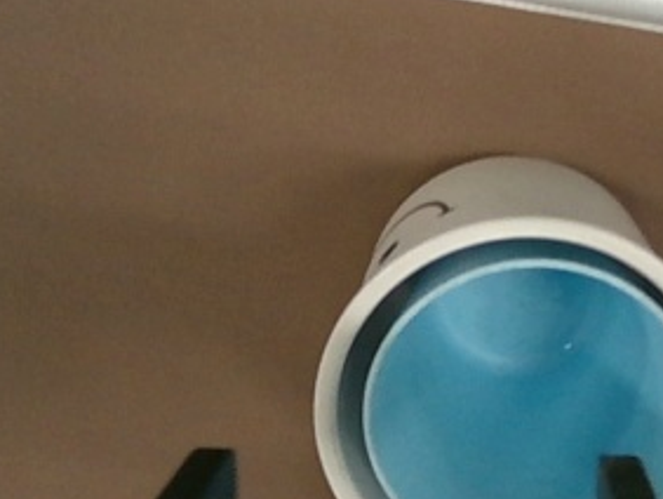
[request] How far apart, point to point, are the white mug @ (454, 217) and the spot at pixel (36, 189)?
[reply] 15.1 cm.
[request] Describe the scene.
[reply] A pale cup with a blue interior and dark markings on its side is on a plain brown surface, partly cut off at the right. Dark gripper tips show at the bottom edge, and a strip of something white is at the top right.
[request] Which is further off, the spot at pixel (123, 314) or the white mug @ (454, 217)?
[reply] The spot at pixel (123, 314).
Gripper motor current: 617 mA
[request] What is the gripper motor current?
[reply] The gripper motor current is 617 mA.
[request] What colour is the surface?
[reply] Brown
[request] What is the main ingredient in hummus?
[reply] Chickpeas
